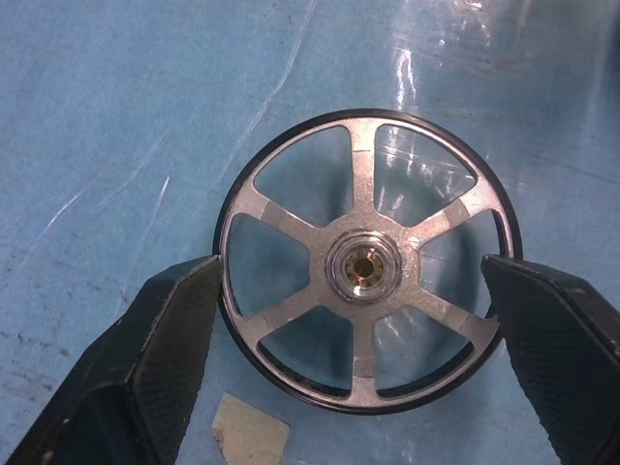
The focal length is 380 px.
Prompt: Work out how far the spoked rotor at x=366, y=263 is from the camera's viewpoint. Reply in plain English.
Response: Roughly 9.5 centimetres.

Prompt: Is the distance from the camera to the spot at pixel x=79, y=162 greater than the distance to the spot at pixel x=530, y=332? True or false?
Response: True.

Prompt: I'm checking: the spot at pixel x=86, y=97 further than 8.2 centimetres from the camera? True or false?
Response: True.

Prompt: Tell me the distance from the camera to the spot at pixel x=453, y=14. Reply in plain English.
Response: The spot at pixel x=453, y=14 sits about 13.1 centimetres away.

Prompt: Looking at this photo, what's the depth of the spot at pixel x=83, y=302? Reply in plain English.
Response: Its depth is about 12.3 centimetres.

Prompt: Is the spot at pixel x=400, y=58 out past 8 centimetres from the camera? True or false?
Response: True.

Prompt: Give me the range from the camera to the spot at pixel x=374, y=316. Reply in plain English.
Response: About 9.7 centimetres.

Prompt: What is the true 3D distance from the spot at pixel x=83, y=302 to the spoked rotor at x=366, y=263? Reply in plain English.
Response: roughly 9.4 centimetres

